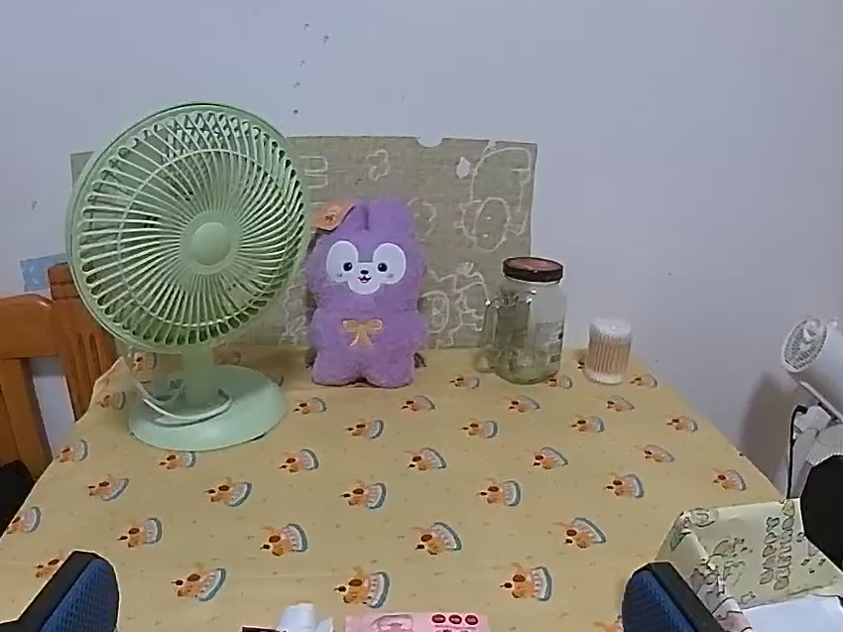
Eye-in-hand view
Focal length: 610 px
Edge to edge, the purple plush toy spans twelve centimetres.
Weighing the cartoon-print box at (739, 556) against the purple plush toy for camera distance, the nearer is the cartoon-print box.
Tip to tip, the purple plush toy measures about twenty-two centimetres.
